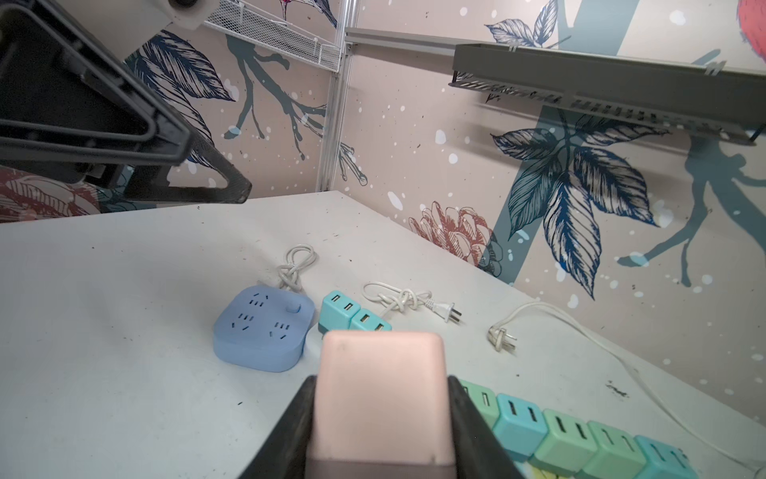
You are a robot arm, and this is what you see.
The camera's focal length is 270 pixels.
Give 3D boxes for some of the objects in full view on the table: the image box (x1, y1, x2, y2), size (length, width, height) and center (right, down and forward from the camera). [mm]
blue power strip: [213, 285, 315, 372]; [94, 88, 30]; [-138, 99, 323] mm

